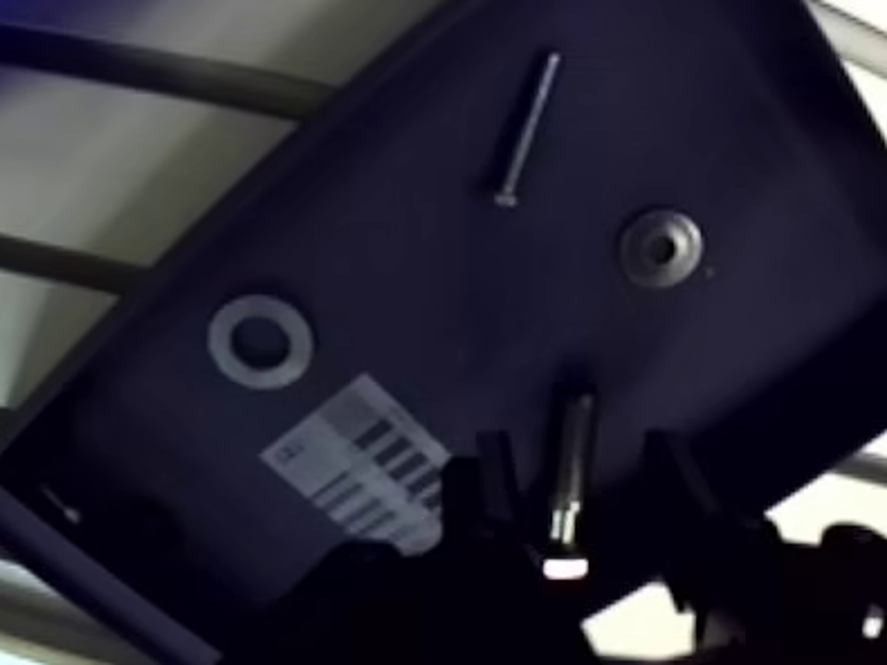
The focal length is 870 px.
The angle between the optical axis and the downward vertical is 28 deg.
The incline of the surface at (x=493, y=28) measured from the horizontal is 6 deg.
